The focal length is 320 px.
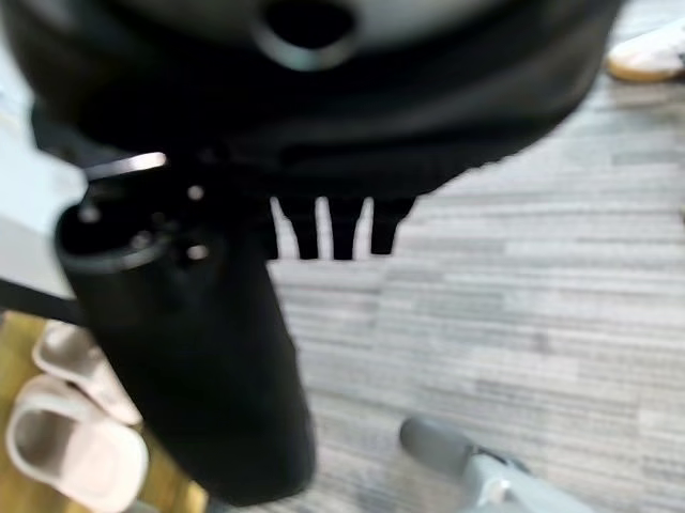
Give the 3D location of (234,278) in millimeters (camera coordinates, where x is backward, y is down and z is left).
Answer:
(-69, 2, 23)

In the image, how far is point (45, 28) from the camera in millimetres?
39

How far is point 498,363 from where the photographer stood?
508 mm

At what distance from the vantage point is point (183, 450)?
83 millimetres

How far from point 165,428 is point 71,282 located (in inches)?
1.67

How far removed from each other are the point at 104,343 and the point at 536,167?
700 mm

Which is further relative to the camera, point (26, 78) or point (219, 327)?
point (219, 327)

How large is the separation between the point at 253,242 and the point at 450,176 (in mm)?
44

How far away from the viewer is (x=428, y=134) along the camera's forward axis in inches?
2.02

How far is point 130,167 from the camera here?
2.38 inches

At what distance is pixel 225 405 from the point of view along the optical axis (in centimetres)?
7.6

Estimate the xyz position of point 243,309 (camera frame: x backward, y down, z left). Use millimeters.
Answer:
(-72, 10, 22)

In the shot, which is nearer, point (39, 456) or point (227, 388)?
point (227, 388)

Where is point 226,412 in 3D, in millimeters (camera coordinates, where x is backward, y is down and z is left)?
(-77, 35, 27)

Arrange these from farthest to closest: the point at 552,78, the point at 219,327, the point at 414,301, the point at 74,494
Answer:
1. the point at 414,301
2. the point at 74,494
3. the point at 219,327
4. the point at 552,78

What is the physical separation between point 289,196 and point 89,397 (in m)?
0.479

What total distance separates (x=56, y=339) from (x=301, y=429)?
0.468m

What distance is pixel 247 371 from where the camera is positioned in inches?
2.94

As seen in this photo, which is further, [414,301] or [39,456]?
[414,301]

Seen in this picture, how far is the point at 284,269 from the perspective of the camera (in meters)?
0.724

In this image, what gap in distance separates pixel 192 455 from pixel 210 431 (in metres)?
0.012

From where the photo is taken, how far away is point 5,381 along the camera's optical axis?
37.4 centimetres

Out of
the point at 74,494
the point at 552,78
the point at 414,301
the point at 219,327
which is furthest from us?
the point at 414,301
